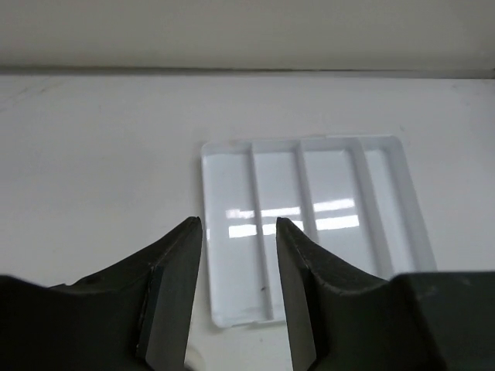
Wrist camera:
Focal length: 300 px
[request] Give me the side offset to the white tray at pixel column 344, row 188, measured from the fingertips.
[reply] right by 16.3 centimeters
[request] How much farther forward along the tool axis is the white tray than the fingertips?
[reply] approx. 23.3 centimeters
